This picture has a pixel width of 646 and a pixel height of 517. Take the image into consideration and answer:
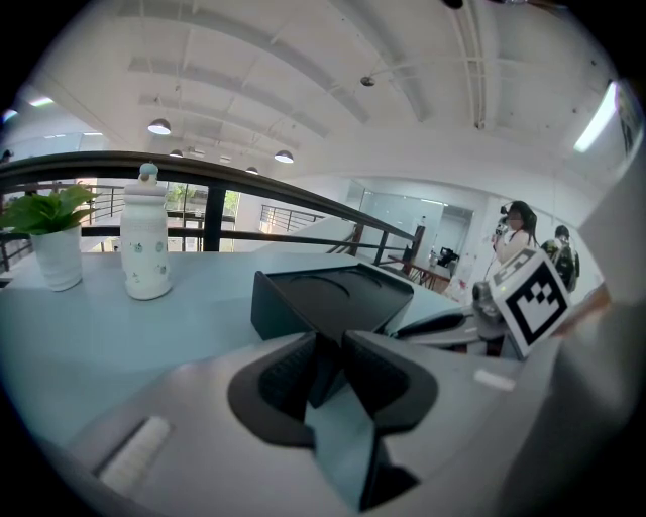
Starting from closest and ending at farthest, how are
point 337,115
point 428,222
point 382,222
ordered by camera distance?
point 382,222
point 337,115
point 428,222

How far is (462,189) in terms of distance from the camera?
6.887ft

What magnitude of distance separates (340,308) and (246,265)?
33.4 cm

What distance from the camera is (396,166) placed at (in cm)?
283.0

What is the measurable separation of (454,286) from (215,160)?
832.8cm

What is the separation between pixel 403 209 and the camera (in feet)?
14.717

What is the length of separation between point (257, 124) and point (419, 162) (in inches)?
191.75

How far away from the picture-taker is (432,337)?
0.445 feet

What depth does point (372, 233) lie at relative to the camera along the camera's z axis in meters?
4.998

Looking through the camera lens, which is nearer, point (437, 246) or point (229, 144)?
point (229, 144)

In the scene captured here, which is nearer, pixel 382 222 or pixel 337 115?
pixel 382 222

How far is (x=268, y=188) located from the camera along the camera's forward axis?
21.65 inches

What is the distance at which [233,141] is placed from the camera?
4.264 meters

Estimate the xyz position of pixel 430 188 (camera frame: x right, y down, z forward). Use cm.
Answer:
(253.4, -169.9, 313.8)

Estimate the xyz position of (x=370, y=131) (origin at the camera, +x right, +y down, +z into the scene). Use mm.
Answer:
(1098, -3161, 3114)

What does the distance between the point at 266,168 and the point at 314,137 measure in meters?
2.774

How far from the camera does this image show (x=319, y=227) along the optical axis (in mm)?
2715

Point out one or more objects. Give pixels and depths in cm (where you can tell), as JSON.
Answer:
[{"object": "flat black box", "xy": [332, 298], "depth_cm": 19.1}, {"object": "pale bottle", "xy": [144, 242]}, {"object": "potted plant", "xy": [50, 227]}]
